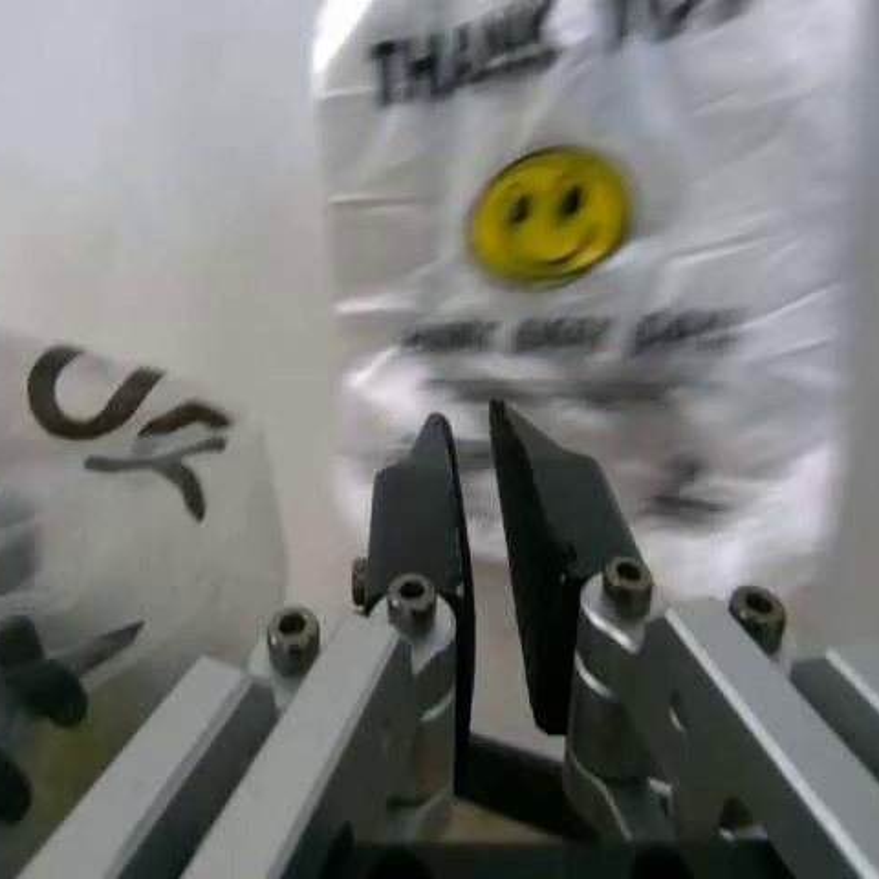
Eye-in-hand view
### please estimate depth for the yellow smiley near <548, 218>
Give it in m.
About 0.377 meters.

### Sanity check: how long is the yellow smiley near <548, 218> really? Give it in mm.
About 103 millimeters.

